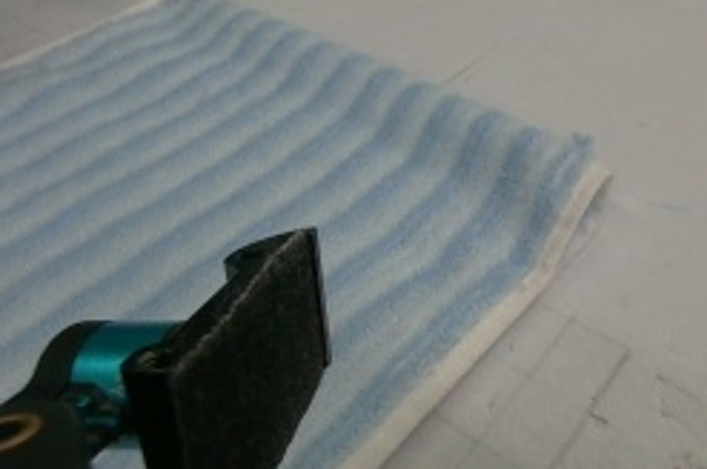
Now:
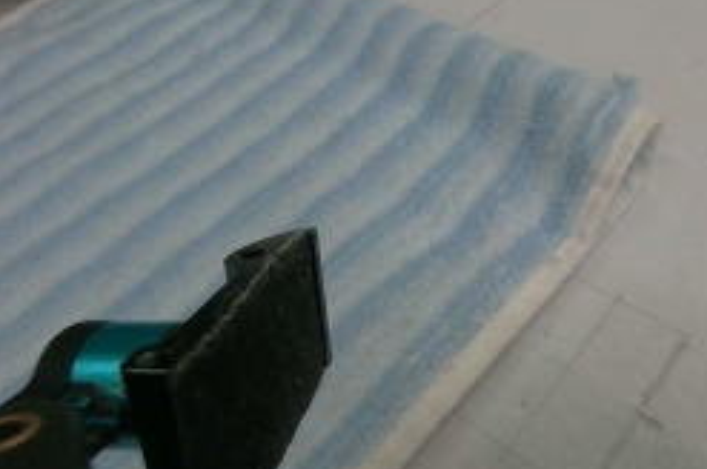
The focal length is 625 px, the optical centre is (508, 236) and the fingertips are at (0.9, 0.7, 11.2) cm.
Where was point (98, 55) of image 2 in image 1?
[108, 95]
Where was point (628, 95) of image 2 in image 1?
[585, 152]
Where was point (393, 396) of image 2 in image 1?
[382, 395]
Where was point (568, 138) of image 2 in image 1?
[534, 186]
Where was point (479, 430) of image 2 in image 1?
[453, 426]
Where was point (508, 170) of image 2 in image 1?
[482, 211]
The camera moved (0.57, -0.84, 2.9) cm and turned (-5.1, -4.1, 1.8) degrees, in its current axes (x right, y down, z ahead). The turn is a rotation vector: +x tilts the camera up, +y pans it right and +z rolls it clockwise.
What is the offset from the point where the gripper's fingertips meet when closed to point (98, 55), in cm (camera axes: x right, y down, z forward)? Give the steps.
In image 1: (108, 95)
Lens distortion: small
Without the rotation = (108, 95) rotated by (5.1, 4.1, -1.8) degrees = (155, 54)
Disparity in x = 155 - 98 = 57 px
Pixels from centre = 155 - 508 = -353 px
Depth = (focal length · move right - pixels from centre · move ahead) / disparity = (625 · 0.57 - (-353) · 2.9) / 57 = (356.25 - (-1023.7)) / 57 = 1379.95 / 57 = 24.2 cm
Right of the camera ≈ -16.1 cm
Down from the camera ≈ -7.1 cm
From the fingertips = (right, down, depth) - fingertips = (-16.1, -7.1, 24.2) - (0.9, 0.7, 11.2) = (-17.0, -7.8, 13.0) cm
If I closed now, would that point be between the fingertips? no
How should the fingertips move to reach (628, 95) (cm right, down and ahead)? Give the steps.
In image 1: (585, 152)
Lens distortion: small
Without the rotation = (585, 152) rotated by (5.1, 4.1, -1.8) degrees = (629, 90)
Disparity in y = 90 - 95 = -5 px, too small to triangulate
Depth ≈ 20.0 cm
Right of the camera = (x - centre x) · depth / focal length = (628 - 508) · 20.0 / 625 = 3.8 cm
Down from the camera = (y - centre y) · depth / focal length = (95 - 236) · 20.0 / 625 = -4.5 cm
From the fingertips = (right, down, depth) - fingertips = (3.8, -4.5, 20.0) - (0.9, 0.7, 11.2) = (2.9, -5.2, 8.8) cm
If I closed now, would that point be between the fingertips? no
